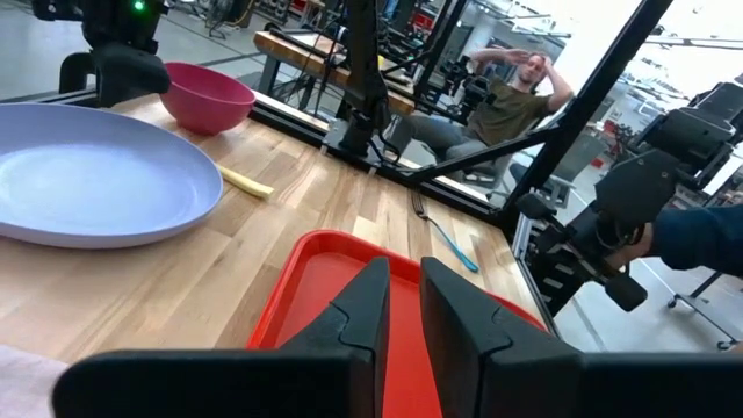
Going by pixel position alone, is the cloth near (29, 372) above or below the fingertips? In the frame, the cloth near (29, 372) is below the fingertips.
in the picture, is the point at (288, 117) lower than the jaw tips No.
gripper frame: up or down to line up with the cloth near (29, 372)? In the end effector's frame, pointing straight at the cloth near (29, 372) requires the gripper to move down.
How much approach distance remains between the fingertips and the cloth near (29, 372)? The forward distance from the fingertips along the gripper's axis to the cloth near (29, 372) is 8.9 cm.
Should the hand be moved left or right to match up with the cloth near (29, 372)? Measured against the claw, the cloth near (29, 372) lies left.
